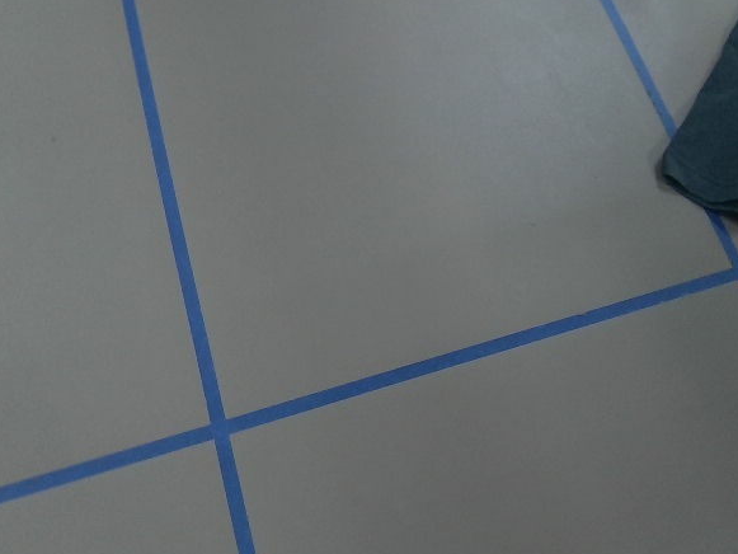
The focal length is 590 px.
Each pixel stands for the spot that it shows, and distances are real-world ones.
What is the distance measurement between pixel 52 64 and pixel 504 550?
494 millimetres

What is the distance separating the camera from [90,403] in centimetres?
39.5

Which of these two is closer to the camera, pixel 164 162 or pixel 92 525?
pixel 92 525

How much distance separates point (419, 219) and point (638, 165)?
186 mm

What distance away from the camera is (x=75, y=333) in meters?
0.409

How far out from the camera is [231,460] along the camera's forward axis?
1.274 feet

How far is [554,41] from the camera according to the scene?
50.7 centimetres

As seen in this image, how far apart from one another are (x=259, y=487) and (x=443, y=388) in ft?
0.456

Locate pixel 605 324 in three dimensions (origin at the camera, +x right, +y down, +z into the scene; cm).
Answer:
(17.3, 3.5, 43.0)

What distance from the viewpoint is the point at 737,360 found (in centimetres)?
42.7

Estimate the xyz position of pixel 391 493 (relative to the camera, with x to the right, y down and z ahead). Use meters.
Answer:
(0.015, 0.142, 0.387)

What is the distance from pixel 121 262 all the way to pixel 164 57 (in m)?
0.176

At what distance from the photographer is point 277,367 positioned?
1.340ft

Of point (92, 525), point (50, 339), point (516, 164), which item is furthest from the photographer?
point (516, 164)

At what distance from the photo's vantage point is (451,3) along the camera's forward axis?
51.4 centimetres

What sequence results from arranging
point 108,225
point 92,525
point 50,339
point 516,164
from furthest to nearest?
point 516,164, point 108,225, point 50,339, point 92,525

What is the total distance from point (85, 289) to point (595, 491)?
377mm

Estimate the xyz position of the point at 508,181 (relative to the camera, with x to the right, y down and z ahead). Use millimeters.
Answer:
(110, -75, 463)

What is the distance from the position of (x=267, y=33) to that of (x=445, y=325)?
0.931 feet

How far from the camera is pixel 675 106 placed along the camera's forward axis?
493 millimetres

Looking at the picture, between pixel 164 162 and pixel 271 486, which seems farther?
pixel 164 162

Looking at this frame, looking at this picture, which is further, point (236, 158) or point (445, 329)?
point (236, 158)

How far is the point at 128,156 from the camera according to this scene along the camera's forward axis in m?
0.452
